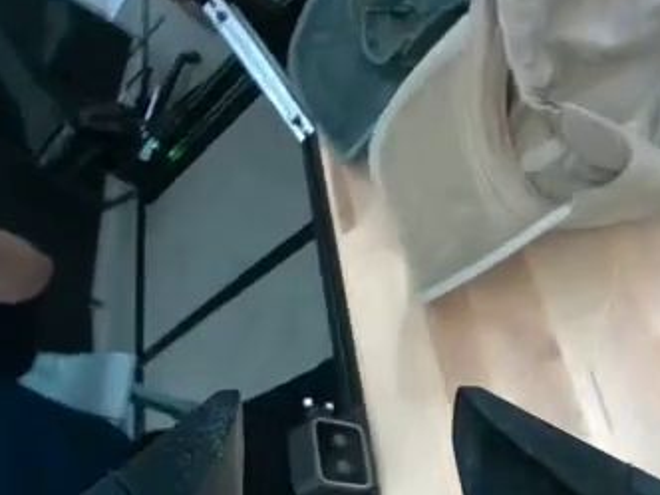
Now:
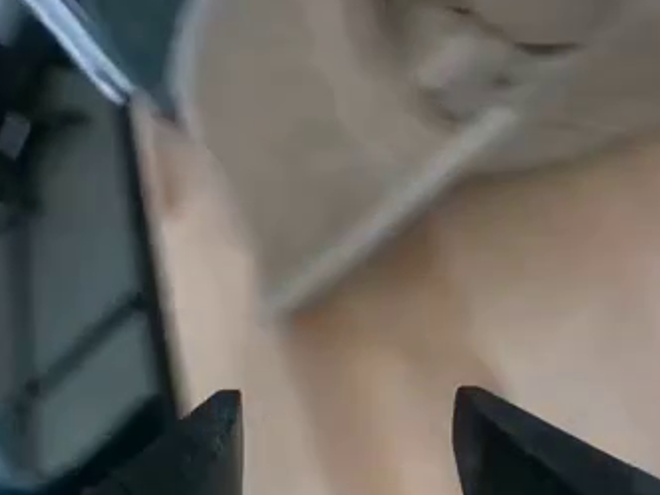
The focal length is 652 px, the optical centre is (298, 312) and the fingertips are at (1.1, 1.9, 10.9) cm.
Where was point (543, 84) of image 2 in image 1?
[588, 200]
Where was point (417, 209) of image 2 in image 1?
[521, 249]
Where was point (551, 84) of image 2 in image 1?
[592, 201]
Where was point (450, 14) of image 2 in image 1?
[546, 130]
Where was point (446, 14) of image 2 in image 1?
[544, 129]
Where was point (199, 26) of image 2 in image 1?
[396, 126]
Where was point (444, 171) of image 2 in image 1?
[538, 233]
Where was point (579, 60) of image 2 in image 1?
[608, 190]
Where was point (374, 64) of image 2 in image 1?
[500, 154]
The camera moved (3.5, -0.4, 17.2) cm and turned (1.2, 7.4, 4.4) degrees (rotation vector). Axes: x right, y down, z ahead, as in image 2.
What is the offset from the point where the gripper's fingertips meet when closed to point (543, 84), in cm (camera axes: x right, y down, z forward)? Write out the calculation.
Same point in image 1: (588, 200)
Lens distortion: small
With the camera's turn undone = (588, 200) rotated by (-1.2, -7.4, -4.4) degrees = (483, 201)
Disparity in y = 201 − 84 = 117 px
Pixels from centre = 201 − 312 = -111 px
Depth = (focal length × move down − pixels from centre × move ahead) / disparity = (652 × (-0.4) − (-111) × 17.2) / 117 = (-260.8 − (-1909.2)) / 117 = 1648.4 / 117 = 14.1 cm
Right of the camera = (x − centre x) × depth / focal length = (543 − 298) × 14.1 / 652 = 5.3 cm
Down from the camera = (y − centre y) × depth / focal length = (84 − 312) × 14.1 / 652 = -4.9 cm
Offset = (right, down, depth) − fingertips = (5.3, -4.9, 14.1) − (1.1, 1.9, 10.9) = (4.2, -6.8, 3.2) cm
Between the fingers? no
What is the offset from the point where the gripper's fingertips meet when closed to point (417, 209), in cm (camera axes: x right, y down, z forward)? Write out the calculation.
Same point in image 1: (521, 249)
Lens distortion: small
With the camera's turn undone = (521, 249) rotated by (-1.2, -7.4, -4.4) degrees = (425, 252)
Disparity in y = 252 − 209 = 43 px
Pixels from centre = 252 − 312 = -60 px
Depth = (focal length × move down − pixels from centre × move ahead) / disparity = (652 × (-0.4) − (-60) × 17.2) / 43 = (-260.8 − (-1032)) / 43 = 771.2 / 43 = 17.9 cm
Right of the camera = (x − centre x) × depth / focal length = (417 − 298) × 17.9 / 652 = 3.3 cm
Down from the camera = (y − centre y) × depth / focal length = (209 − 312) × 17.9 / 652 = -2.8 cm
Offset = (right, down, depth) − fingertips = (3.3, -2.8, 17.9) − (1.1, 1.9, 10.9) = (2.2, -4.7, 7.0) cm
Between the fingers? no
